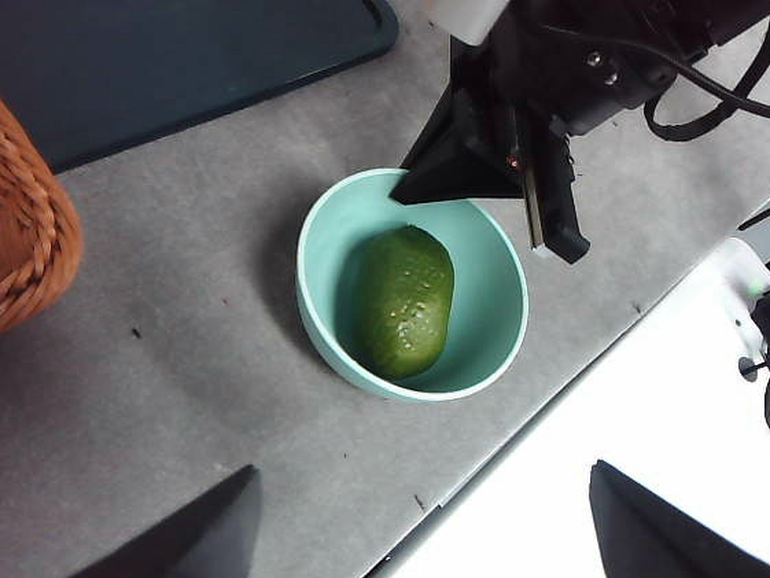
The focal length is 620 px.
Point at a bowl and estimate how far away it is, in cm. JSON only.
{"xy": [489, 275], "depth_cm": 34.1}
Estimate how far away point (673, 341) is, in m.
0.45
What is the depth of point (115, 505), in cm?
25.9
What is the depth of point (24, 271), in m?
0.21
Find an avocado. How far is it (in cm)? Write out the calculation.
Location: (405, 301)
Opposite edges: (353, 297), (450, 310)
Size in the image = sqrt((450 - 353)^2 + (310 - 297)^2) = 98 px
Physical size ≈ 5.1 cm
Distance from the camera = focal length * physical size / size in the image = 620 * 5.1 / 98 = 32.3 cm
